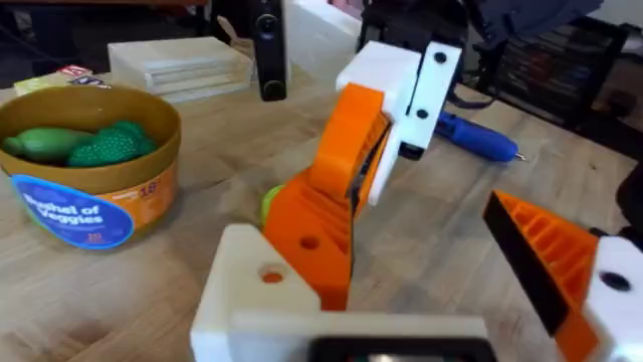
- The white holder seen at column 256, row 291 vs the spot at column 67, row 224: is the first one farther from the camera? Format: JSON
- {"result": false}
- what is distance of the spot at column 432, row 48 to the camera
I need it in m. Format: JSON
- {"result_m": 0.215}
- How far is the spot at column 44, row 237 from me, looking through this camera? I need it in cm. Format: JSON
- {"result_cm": 32.4}
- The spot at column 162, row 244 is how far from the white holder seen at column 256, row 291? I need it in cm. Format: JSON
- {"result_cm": 28.5}
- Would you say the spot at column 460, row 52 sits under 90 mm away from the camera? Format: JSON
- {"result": false}
